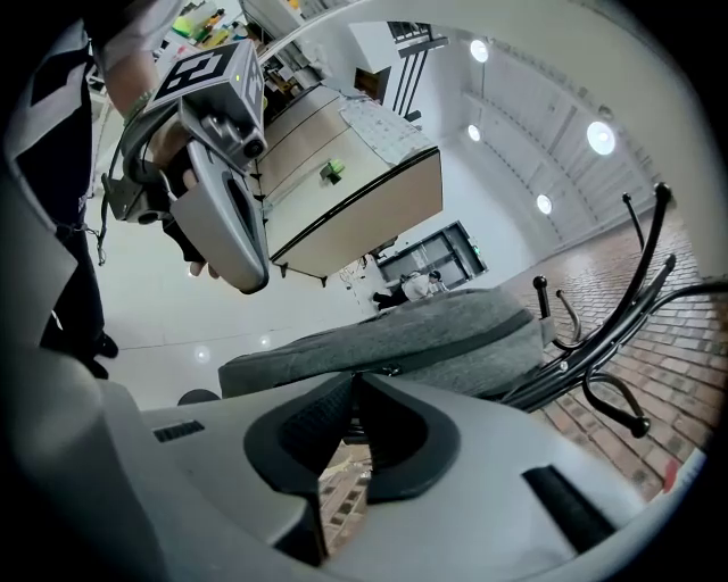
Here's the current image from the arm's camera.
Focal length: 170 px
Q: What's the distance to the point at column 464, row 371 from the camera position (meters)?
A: Approximately 0.11 m
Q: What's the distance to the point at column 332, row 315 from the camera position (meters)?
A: Approximately 2.17 m
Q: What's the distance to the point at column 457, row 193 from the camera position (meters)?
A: Approximately 4.12 m
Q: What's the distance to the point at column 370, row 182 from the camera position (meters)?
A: Approximately 1.17 m
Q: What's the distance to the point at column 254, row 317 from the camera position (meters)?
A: Approximately 1.20 m
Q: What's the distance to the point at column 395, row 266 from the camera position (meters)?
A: Approximately 5.00 m
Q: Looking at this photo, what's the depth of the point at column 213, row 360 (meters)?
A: Approximately 0.80 m
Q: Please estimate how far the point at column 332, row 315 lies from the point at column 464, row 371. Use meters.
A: Approximately 2.13 m
